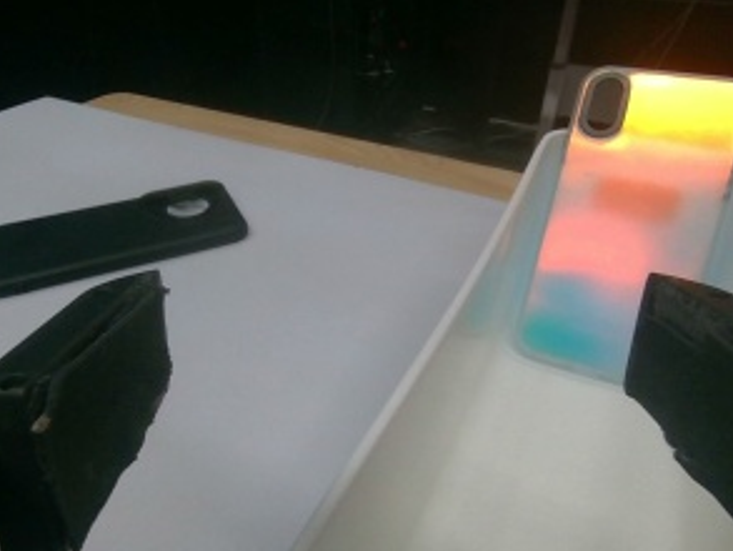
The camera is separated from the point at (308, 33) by 1461 mm.
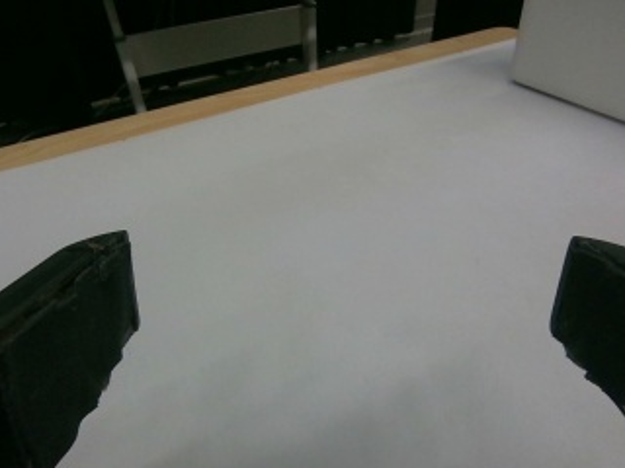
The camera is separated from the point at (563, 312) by 86 mm.
